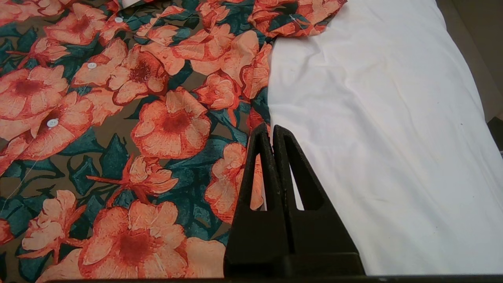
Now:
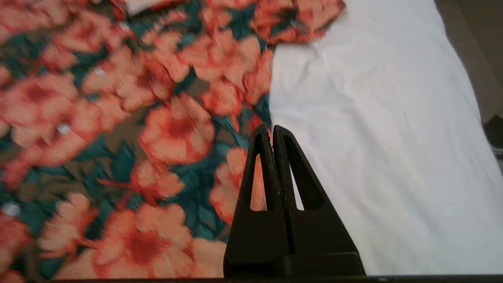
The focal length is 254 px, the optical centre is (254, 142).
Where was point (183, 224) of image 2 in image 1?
[176, 222]
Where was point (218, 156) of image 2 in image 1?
[214, 151]
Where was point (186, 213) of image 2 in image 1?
[179, 211]
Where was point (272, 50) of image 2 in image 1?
[271, 44]
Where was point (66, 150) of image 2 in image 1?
[53, 144]
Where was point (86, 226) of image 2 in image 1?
[72, 224]
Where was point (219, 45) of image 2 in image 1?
[217, 38]
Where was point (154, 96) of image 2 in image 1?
[147, 90]
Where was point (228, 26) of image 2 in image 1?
[225, 19]
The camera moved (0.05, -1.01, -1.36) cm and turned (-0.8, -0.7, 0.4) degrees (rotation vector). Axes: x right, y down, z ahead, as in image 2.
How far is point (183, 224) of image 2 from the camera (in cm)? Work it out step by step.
Same point in image 1: (176, 222)
Lens distortion: small
With the camera's turn undone = (176, 222) rotated by (0.8, 0.7, -0.4) degrees = (180, 218)
Disparity in y = 218 - 224 = -6 px, too small to triangulate
Depth ≈ 28.0 cm
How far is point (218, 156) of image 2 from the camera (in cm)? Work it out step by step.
Same point in image 1: (214, 151)
Lens distortion: small
With the camera's turn undone = (214, 151) rotated by (0.8, 0.7, -0.4) degrees = (217, 148)
Disparity in y = 148 - 156 = -8 px, too small to triangulate
Depth ≈ 31.0 cm
